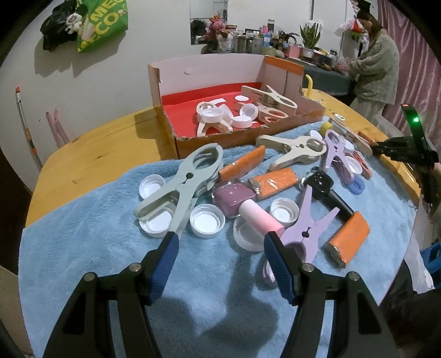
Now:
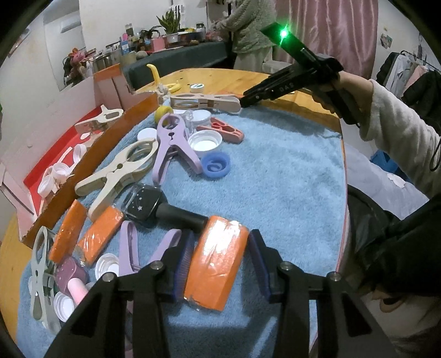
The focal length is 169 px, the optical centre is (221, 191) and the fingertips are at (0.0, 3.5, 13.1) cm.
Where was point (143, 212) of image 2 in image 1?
[323, 188]
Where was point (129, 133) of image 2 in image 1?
[304, 126]
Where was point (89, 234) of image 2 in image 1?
[267, 177]
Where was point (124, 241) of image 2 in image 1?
[308, 199]
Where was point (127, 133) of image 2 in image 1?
[303, 125]
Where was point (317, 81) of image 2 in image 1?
[421, 163]
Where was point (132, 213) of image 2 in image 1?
[313, 183]
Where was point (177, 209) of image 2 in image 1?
[340, 198]
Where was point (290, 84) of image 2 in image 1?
[405, 157]
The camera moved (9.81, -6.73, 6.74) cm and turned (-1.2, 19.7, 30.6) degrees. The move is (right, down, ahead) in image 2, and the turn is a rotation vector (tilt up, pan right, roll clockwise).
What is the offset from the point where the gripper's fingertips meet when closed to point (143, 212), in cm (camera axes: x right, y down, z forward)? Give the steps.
In image 1: (323, 188)
Lens distortion: too large to triangulate
Depth: about 12.7 cm
Right of the camera: about -6.3 cm
Down from the camera: about 1.7 cm
Offset = (right, down, depth) - fingertips = (-6.3, 1.7, 12.7) - (0.0, 3.5, 13.1) = (-6.3, -1.8, -0.4) cm
Between the fingers? no
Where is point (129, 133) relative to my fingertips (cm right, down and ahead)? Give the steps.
In image 1: (304, 126)
Lens distortion: too large to triangulate
Depth: about 18.7 cm
Right of the camera: about -11.8 cm
Down from the camera: about -7.5 cm
Offset = (right, down, depth) - fingertips = (-11.8, -7.5, 18.7) - (0.0, 3.5, 13.1) = (-11.8, -11.0, 5.6) cm
Between the fingers? no
